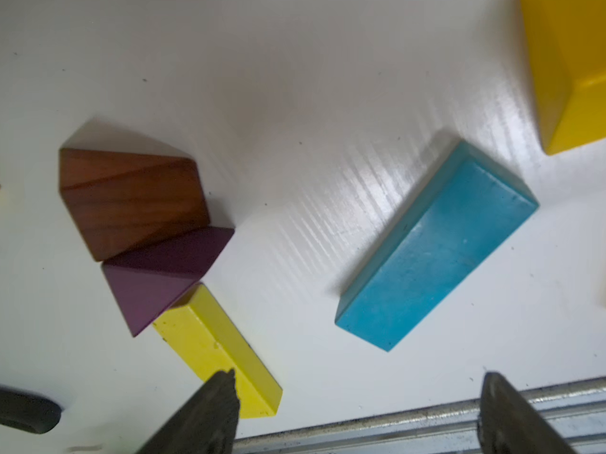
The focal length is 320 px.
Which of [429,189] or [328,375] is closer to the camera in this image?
[429,189]

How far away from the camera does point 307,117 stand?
0.110m

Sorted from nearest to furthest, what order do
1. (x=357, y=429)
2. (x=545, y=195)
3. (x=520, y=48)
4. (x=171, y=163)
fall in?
(x=520, y=48)
(x=545, y=195)
(x=171, y=163)
(x=357, y=429)

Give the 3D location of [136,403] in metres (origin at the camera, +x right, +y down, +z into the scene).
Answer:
(-0.116, 0.118, 0.262)

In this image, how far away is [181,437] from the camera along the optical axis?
0.077 meters

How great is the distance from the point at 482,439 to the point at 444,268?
4.9cm

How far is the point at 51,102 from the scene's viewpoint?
136mm

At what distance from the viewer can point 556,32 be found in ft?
0.202

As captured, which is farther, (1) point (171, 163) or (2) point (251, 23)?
(1) point (171, 163)

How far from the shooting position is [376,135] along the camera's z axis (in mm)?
106

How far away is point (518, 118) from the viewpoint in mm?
90

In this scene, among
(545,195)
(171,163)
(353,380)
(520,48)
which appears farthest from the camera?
(353,380)

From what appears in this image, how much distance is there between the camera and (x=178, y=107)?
0.122 meters

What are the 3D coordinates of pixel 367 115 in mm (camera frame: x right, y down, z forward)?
(22, -35, 103)

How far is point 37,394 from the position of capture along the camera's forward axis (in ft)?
0.951

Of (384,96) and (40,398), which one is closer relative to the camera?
(384,96)

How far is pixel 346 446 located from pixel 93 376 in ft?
0.593

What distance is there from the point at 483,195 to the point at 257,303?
119mm

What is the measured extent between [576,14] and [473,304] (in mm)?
109

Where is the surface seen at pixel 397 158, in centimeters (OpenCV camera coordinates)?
(3.4, -2.3, 10.9)

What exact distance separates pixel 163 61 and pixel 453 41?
0.310 ft

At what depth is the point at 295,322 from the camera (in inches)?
6.72

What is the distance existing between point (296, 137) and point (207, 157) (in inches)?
1.47
